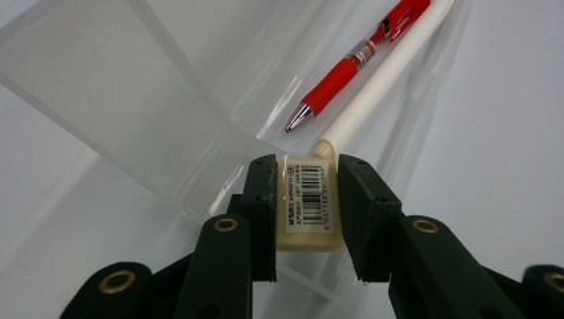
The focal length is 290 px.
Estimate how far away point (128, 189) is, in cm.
13.9
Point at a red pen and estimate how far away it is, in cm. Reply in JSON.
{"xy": [335, 80], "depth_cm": 15.1}
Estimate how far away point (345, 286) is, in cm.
11.9
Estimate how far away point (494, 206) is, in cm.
13.3
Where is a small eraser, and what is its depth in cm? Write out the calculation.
Pixel: (307, 215)
Opposite edges: (309, 158), (309, 250)
Apparent size = 250 - 158 = 92 px
Physical size ≈ 2.8 cm
Depth = focal length × physical size / apparent size = 290 × 2.8 / 92 = 8.8 cm
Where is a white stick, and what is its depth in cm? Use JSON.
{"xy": [345, 126], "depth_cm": 13.7}
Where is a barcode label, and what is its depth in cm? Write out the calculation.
Pixel: (307, 188)
Opposite edges: (308, 162), (310, 231)
Apparent size = √((310 - 308)² + (231 - 162)²) = 69 px
Physical size ≈ 2.2 cm
Depth = focal length × physical size / apparent size = 290 × 2.2 / 69 = 9.2 cm
